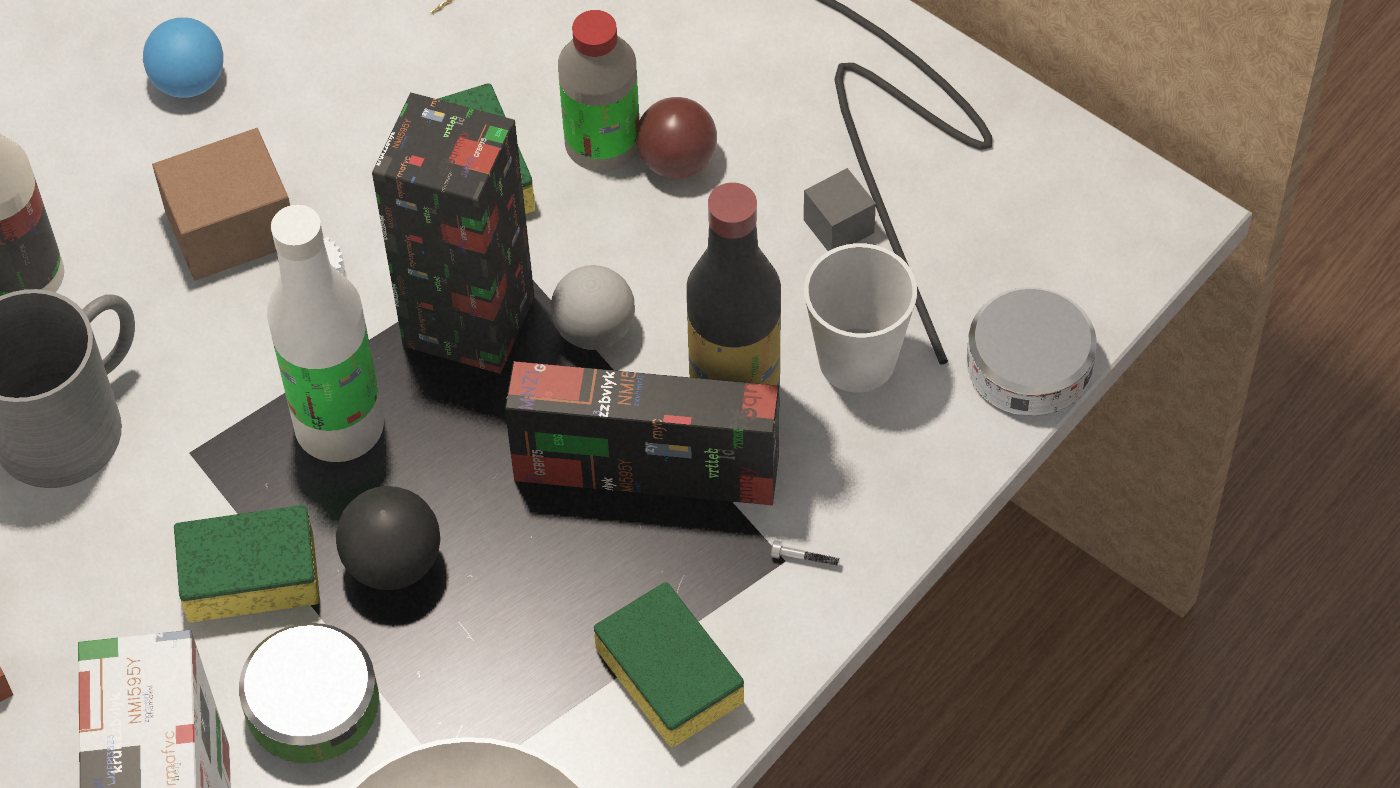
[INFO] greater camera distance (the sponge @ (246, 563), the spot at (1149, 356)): the spot at (1149, 356)
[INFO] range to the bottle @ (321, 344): 6.5ft
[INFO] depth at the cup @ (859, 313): 7.0ft
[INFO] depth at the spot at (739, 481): 6.7ft
